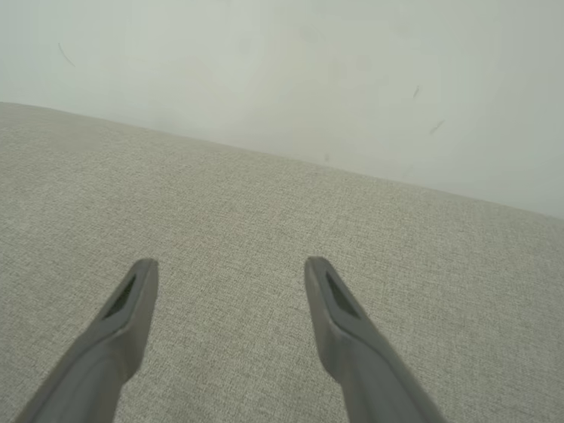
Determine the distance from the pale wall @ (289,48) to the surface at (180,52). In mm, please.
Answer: About 159 mm
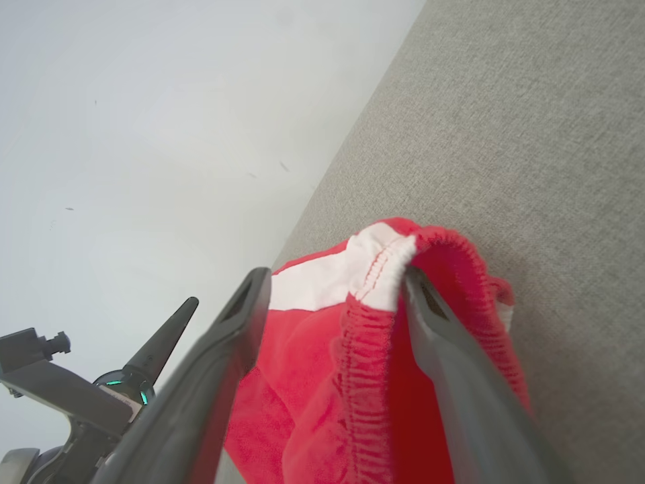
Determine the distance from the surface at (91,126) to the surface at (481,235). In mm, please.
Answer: About 476 mm
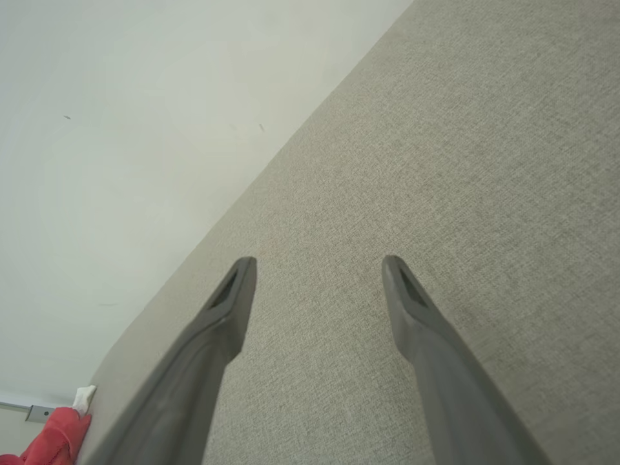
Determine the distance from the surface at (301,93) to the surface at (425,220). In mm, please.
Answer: About 439 mm
